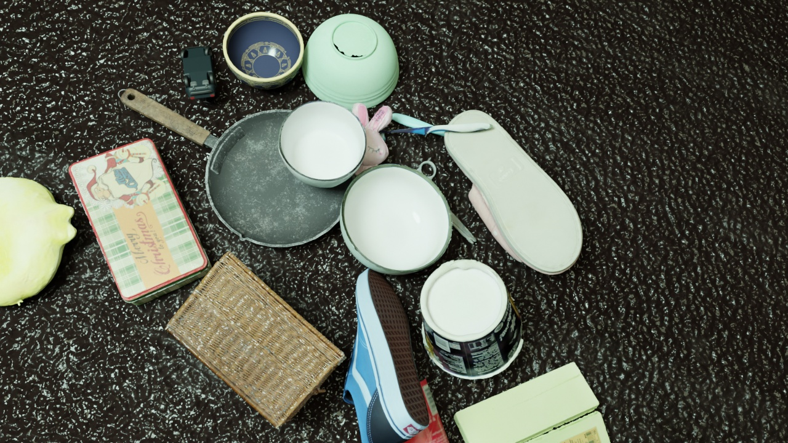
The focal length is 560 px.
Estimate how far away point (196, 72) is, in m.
0.80
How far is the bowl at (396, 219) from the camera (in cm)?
76.8
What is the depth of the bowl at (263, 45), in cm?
82.9
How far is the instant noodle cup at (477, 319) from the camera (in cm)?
71.2
